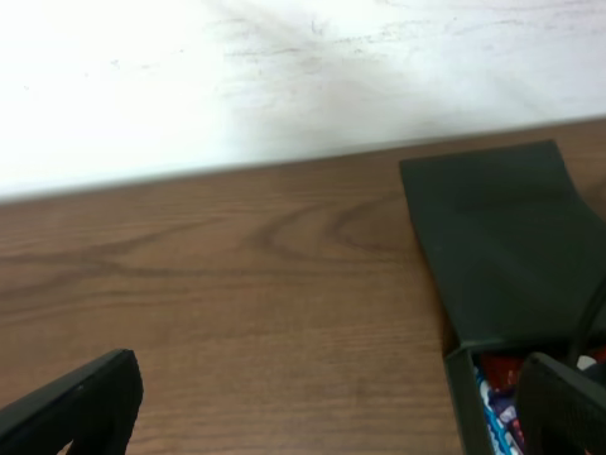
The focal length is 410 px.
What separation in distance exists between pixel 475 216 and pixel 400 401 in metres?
0.217

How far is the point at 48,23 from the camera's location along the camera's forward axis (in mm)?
382

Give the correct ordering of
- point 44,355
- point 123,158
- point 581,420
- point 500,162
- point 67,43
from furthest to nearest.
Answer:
point 123,158 → point 500,162 → point 44,355 → point 67,43 → point 581,420

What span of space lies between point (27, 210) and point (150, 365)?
27.4 centimetres

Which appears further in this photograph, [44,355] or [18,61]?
[44,355]

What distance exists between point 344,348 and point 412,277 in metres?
0.108

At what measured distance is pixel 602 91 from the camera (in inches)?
19.26

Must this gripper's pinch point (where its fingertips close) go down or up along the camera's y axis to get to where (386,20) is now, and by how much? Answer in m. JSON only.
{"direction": "up", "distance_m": 0.238}

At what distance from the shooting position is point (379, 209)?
0.489 m

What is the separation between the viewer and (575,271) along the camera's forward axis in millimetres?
381

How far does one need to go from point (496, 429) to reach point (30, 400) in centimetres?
35.8

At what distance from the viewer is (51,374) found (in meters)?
0.450

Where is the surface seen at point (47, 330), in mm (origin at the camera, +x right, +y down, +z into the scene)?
(-286, 115, 471)

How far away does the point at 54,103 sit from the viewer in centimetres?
46.2

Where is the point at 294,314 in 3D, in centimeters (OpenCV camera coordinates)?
(-0.8, 9.4, 44.8)

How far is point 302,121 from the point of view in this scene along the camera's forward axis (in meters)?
0.504

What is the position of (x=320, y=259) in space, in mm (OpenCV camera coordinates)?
(20, 37, 471)

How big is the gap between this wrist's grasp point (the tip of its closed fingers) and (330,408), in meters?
0.344

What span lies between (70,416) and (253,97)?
437 millimetres

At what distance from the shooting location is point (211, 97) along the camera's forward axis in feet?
1.535

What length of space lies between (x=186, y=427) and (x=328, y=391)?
14.7 cm

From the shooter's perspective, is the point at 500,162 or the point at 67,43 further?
the point at 500,162

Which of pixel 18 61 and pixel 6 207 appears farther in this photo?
pixel 6 207

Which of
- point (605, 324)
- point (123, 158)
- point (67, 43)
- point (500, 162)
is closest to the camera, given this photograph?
point (605, 324)

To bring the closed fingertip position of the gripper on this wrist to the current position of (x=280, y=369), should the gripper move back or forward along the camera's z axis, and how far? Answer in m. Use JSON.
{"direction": "forward", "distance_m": 0.331}

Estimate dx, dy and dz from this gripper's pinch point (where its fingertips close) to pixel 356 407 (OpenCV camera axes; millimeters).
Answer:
(49, 144, 308)

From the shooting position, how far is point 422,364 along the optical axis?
0.412 m
